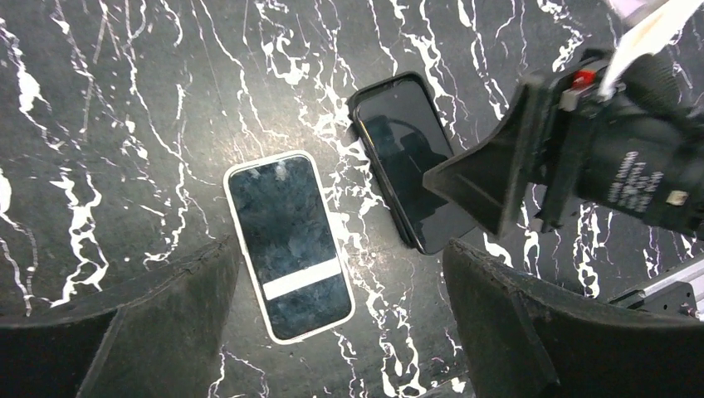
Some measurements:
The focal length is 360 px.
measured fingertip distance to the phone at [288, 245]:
6.1 inches
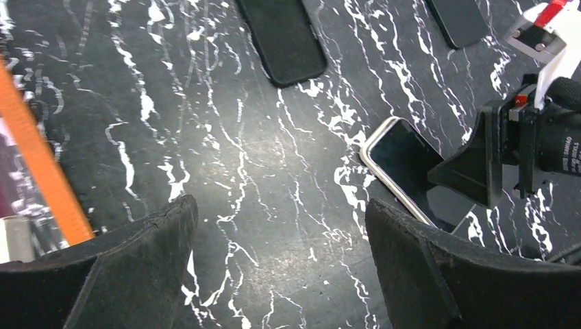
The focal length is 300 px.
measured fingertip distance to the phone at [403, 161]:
10.3 inches
